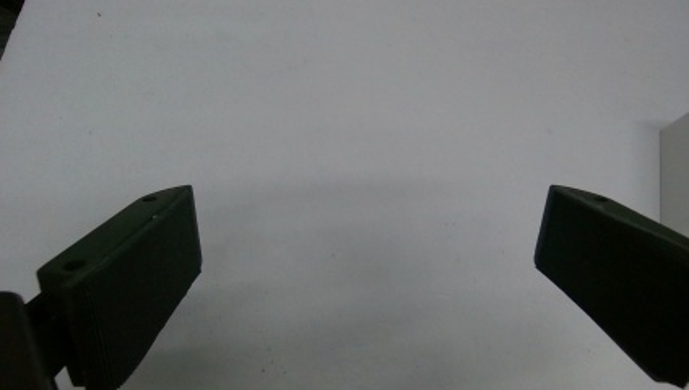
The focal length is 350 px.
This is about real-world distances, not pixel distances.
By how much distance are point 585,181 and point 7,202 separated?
0.779 ft

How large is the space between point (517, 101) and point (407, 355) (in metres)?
0.16

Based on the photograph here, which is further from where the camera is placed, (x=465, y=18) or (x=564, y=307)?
(x=465, y=18)

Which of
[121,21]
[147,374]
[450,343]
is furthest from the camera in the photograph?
[121,21]

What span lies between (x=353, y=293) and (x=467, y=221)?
59 mm

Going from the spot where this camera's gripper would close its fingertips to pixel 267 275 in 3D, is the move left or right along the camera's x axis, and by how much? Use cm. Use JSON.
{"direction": "left", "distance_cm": 3.6}

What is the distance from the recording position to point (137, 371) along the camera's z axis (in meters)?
0.10

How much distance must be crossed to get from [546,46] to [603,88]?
0.151 ft

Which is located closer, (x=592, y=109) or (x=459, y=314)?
(x=459, y=314)

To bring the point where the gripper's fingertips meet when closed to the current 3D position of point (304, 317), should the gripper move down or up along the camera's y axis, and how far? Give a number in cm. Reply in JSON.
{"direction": "down", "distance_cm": 3.2}

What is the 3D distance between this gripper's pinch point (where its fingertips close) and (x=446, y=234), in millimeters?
42

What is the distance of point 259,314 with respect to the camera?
11.1cm

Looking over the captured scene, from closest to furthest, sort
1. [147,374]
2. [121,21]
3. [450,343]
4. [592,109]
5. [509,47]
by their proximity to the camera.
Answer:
[147,374]
[450,343]
[121,21]
[592,109]
[509,47]

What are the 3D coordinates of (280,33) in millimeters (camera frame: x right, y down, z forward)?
(-35, -88, 190)

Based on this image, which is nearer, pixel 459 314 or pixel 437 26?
pixel 459 314

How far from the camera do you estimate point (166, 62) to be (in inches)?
6.36

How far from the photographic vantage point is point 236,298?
11.3cm

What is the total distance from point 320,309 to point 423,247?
0.152 ft

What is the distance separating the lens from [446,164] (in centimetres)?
16.1

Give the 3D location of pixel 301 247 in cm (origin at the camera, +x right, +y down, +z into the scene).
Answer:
(-1.5, 1.9, 12.6)

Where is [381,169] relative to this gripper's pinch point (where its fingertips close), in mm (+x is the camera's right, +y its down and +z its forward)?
(6, -18, 39)

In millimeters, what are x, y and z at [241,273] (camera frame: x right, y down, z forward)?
(-34, 26, 117)

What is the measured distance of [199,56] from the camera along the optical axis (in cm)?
16.8

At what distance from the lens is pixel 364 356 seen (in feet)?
0.36

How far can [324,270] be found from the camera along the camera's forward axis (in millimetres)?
123

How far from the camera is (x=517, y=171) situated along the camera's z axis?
168 millimetres

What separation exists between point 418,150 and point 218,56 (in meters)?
0.11
